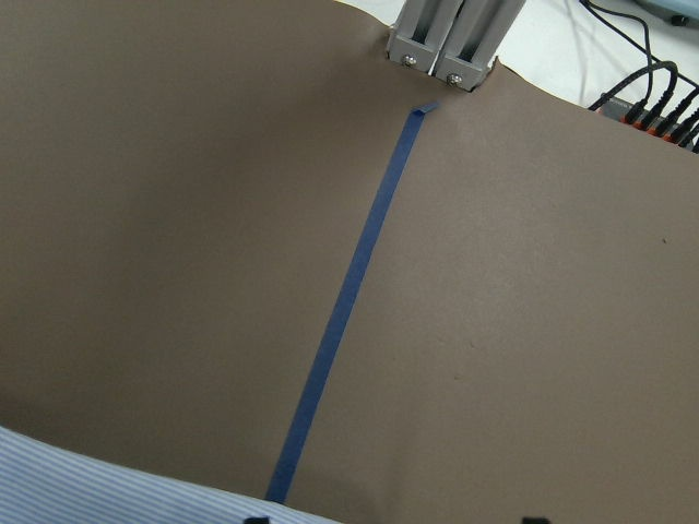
- the spot at (x=436, y=123) depth (from camera): 33.7 cm
- the spot at (x=523, y=388) distance from lens: 29.1 cm
- depth of the spot at (x=280, y=380): 26.9 cm
- the spot at (x=86, y=265) depth (from camera): 27.1 cm
- the spot at (x=421, y=309) depth: 29.5 cm
- Euclidean the spot at (x=523, y=388)–the spot at (x=421, y=309): 7.4 cm
